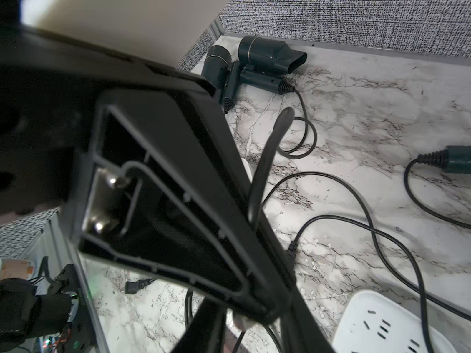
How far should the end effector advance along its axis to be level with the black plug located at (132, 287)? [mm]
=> About 172 millimeters.
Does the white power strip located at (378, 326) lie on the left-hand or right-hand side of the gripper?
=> Right.
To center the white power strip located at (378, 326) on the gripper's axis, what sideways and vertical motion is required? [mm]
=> Right 131 millimeters, down 145 millimeters.
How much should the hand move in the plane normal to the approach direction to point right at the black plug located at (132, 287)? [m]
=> Left 0.225 meters, down 0.253 meters.
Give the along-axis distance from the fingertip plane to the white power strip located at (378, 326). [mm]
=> About 58 millimeters.
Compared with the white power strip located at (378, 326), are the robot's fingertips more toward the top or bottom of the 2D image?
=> Top.
